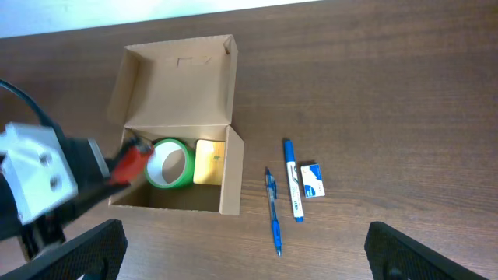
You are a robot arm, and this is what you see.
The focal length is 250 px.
After mirroring the image left-to-right, is the green tape roll at (168, 170) on the right or left side? right
If you extend the line from the green tape roll at (168, 170) through the pen at (268, 178) beyond the pen at (268, 178), does it keep heading right or left horizontally? right
